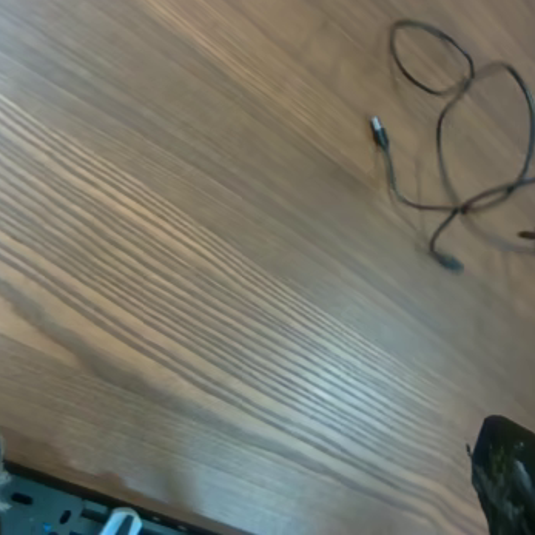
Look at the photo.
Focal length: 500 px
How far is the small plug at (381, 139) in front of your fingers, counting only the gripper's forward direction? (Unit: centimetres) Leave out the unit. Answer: 41.8
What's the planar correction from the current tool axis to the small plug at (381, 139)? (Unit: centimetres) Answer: 13.4 right, 3.8 down
